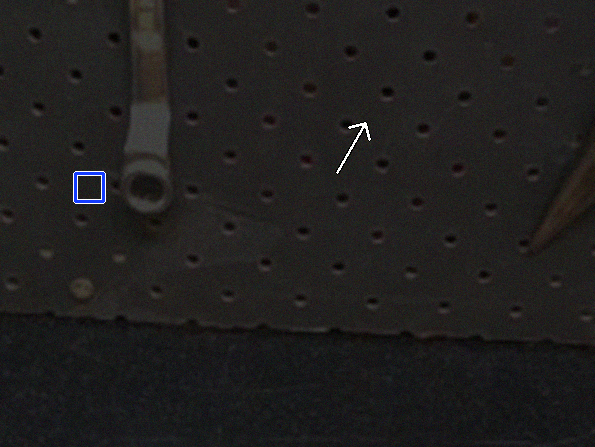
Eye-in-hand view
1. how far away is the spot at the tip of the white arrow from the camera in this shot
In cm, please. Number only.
33
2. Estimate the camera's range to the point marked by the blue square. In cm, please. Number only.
34
